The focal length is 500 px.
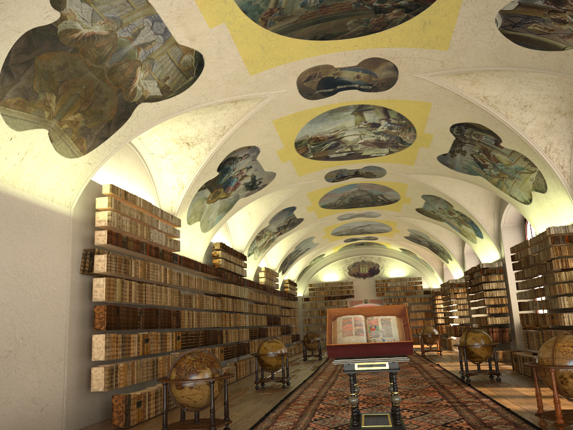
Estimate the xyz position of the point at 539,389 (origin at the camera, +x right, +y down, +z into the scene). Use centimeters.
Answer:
(395, 257, 777)

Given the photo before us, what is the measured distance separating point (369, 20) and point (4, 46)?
6.38 m

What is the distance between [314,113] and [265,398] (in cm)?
762

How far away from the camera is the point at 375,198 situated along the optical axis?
23501 millimetres

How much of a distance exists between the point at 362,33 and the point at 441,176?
9249 millimetres

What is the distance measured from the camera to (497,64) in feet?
33.8

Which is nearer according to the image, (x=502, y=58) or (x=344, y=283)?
(x=502, y=58)

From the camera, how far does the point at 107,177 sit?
1136cm

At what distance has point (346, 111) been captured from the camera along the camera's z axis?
45.2ft

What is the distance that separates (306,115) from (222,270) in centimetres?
677

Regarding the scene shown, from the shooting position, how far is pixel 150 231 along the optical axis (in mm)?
11887

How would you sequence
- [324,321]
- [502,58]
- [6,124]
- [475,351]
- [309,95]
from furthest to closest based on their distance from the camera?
[324,321], [475,351], [309,95], [502,58], [6,124]

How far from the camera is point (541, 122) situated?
12188mm

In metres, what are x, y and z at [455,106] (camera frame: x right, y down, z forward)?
(4.31, -3.03, 12.64)

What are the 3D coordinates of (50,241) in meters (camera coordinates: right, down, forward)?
(-4.26, 0.30, 8.96)

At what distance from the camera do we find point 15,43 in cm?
695

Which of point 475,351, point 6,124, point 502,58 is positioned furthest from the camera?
point 475,351

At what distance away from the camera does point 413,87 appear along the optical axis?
12.2 m

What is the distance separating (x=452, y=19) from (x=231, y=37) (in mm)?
4191

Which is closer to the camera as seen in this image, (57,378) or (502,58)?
(57,378)

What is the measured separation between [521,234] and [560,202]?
6.98m

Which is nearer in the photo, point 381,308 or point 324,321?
point 381,308

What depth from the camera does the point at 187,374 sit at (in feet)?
25.9
